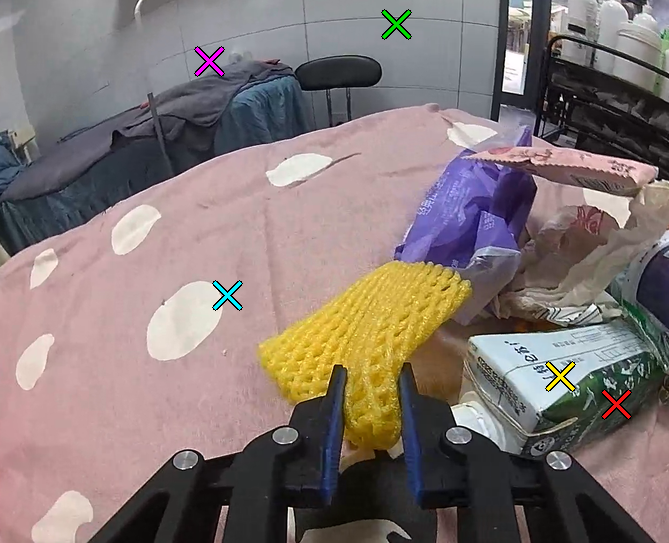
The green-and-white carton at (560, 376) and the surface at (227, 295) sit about 20.6 cm from each other.
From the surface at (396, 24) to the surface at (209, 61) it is 81.5 cm.
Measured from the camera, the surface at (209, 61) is 118.4 cm away.
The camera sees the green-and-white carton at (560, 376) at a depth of 9.1 cm.
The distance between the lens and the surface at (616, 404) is 8.9 cm.
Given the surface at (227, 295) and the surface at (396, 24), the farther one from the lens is the surface at (396, 24).
